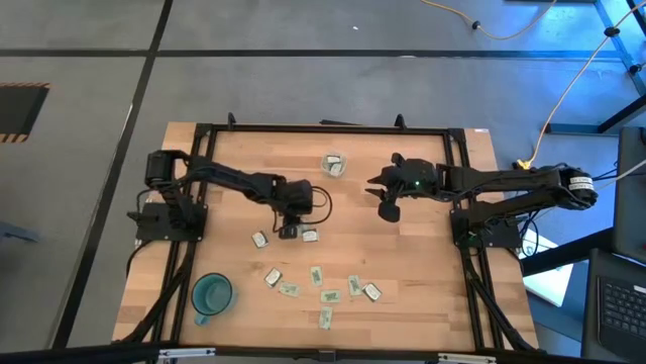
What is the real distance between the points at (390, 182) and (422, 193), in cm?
8.6
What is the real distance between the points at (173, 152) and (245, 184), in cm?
17.8
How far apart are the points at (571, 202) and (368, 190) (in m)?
0.46
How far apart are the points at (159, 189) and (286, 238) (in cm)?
38.1
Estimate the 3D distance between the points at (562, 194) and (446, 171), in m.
0.24
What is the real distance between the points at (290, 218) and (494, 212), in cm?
57.6
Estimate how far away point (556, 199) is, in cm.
70.1
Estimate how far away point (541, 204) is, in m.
0.77
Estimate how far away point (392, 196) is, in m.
0.86
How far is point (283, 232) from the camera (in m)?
0.95
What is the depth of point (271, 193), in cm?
83.4
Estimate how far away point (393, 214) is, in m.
0.84
